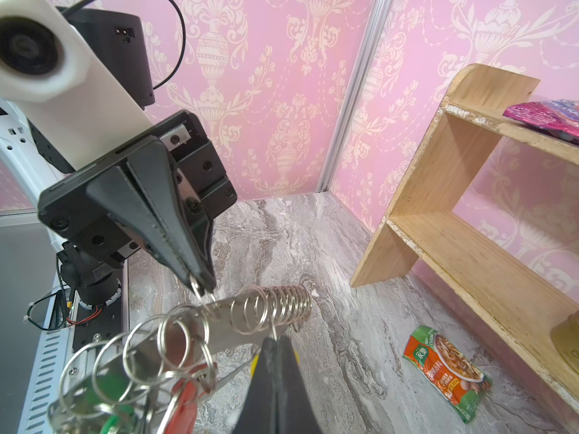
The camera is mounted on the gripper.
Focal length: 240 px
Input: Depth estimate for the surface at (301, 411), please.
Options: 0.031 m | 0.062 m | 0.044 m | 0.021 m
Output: 0.062 m
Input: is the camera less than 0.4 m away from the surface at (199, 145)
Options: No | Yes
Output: Yes
